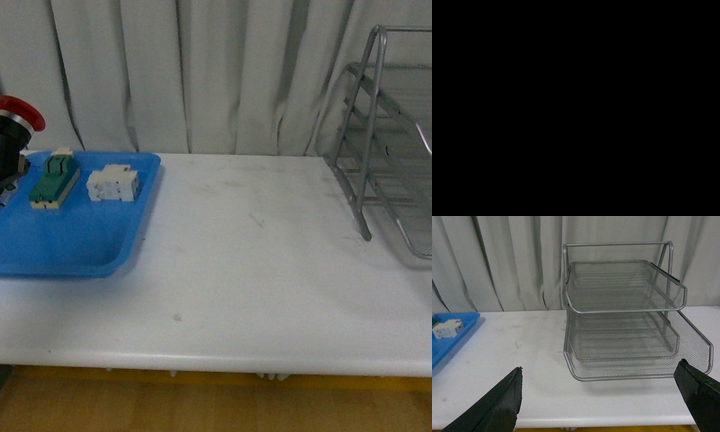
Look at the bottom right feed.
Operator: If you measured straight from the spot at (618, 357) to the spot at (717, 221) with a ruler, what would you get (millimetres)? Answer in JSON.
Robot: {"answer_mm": 508}
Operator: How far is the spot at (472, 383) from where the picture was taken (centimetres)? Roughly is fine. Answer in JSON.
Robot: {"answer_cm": 44}
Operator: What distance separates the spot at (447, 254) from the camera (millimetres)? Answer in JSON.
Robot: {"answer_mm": 608}
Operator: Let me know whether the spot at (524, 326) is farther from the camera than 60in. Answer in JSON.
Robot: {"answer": false}
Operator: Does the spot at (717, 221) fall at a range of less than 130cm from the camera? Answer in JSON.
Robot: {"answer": true}
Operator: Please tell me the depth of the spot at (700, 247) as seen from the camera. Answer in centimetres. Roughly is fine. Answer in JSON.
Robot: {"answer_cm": 60}
